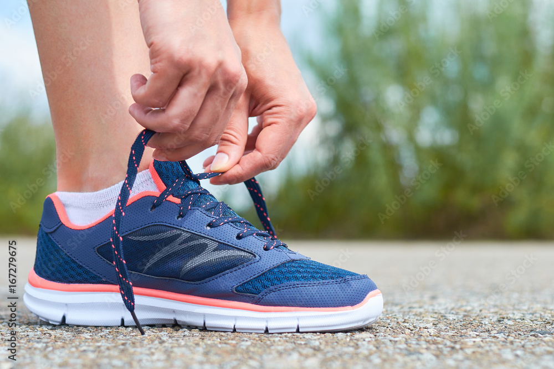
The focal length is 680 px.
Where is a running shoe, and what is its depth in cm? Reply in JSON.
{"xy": [186, 265], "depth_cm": 50.0}
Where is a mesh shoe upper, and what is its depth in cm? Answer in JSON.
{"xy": [190, 255], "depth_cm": 50.2}
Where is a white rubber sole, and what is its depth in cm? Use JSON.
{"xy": [189, 313], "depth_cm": 49.8}
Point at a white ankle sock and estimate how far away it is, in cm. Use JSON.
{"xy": [101, 200], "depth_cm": 52.7}
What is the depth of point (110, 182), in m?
0.531
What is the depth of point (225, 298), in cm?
49.5
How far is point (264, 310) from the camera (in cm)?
48.3
